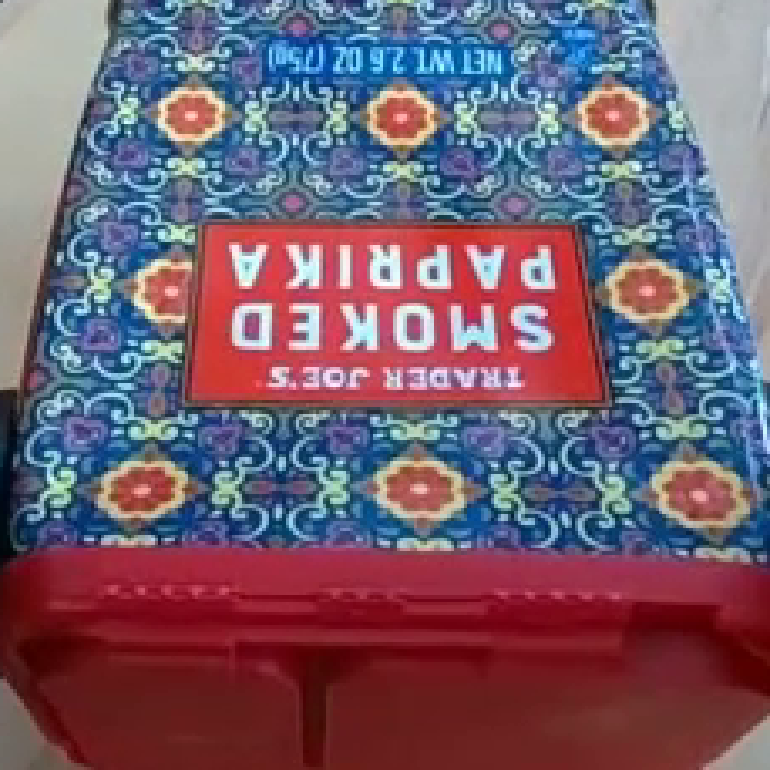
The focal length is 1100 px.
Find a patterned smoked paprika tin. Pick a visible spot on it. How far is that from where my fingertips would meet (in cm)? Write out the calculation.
Where the fingertips would meet: at (406, 447), depth ~ 10.9 cm
Patterned smoked paprika tin: at (398, 566), depth ~ 8.1 cm
Forward = object depth - fingertip depth = 8.1 - 10.9 = -2.8 cm
Right of the fingertips ~ -0.3 cm
Down from the fingertips ~ 0.4 cm
Straight-line distance = sqrt(forward**2 + right**2 + down**2) = sqrt((-2.8)**2 + (-0.3)**2 + 0.4**2) = 2.8 cm
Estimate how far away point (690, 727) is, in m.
0.09
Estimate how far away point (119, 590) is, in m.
0.08
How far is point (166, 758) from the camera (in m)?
0.10
